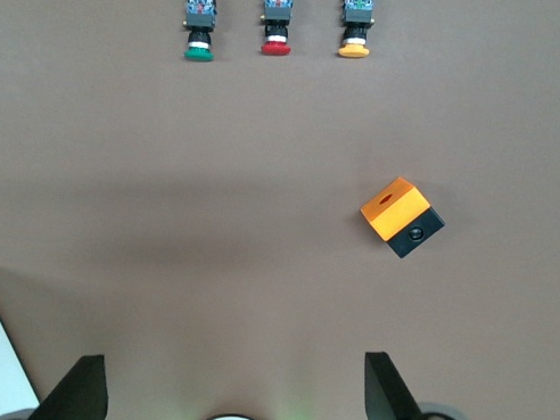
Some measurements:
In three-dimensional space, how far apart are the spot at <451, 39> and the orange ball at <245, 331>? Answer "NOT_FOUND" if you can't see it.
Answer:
NOT_FOUND
What's the depth to the green button? Answer "NOT_FOUND" if you can't see it.
Answer:
~548 millimeters.
I'm trying to tell which is farther from the camera, the spot at <15, 141> or the spot at <491, 395>.
Answer:
The spot at <491, 395>.
Depth-wise, how much farther is the spot at <266, 363> than the spot at <10, 99>?
Answer:
~100 millimeters.
